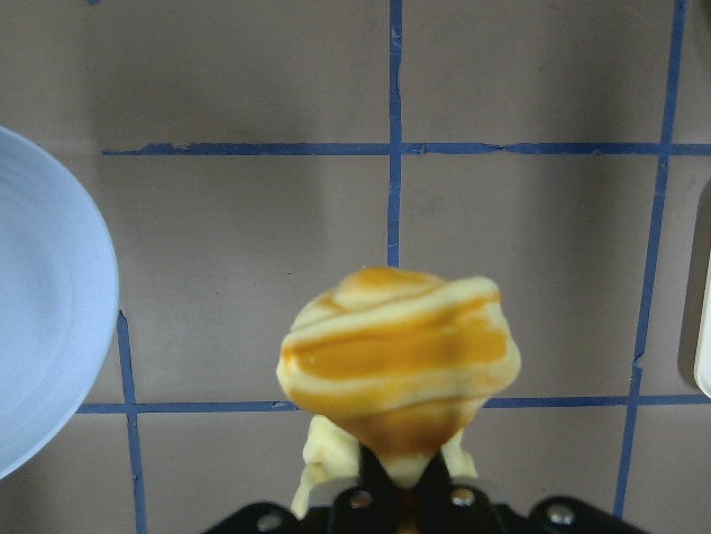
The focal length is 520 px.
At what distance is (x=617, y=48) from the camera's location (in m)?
0.43

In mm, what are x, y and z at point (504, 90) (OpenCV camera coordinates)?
(127, -150, 440)

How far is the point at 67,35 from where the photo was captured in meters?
0.42

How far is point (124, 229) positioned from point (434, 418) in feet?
1.31

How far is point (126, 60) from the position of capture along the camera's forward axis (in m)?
0.43

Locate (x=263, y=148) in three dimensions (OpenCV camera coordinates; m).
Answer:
(-0.079, -0.101, 0.446)

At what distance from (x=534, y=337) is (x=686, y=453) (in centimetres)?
21.0

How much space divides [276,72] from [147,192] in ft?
0.50

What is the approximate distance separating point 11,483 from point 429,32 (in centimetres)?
57.7

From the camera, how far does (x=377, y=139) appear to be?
0.45 meters

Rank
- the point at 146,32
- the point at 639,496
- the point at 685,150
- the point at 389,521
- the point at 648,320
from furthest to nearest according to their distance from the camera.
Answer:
the point at 639,496 → the point at 648,320 → the point at 685,150 → the point at 146,32 → the point at 389,521

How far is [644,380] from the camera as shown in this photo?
502mm

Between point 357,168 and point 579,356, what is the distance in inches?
10.89

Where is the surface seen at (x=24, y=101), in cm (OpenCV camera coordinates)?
(-27.6, -13.8, 43.2)

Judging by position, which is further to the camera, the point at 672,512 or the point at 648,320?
the point at 672,512

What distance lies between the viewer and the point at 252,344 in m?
0.48

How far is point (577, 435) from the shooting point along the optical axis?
20.23 inches

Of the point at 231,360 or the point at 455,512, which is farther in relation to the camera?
the point at 231,360

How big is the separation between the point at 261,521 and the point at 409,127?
386 millimetres

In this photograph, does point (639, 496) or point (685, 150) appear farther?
point (639, 496)

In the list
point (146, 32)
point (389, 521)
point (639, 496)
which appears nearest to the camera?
point (389, 521)

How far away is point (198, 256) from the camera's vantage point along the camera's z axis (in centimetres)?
46.5

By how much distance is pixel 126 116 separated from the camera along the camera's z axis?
0.44 metres
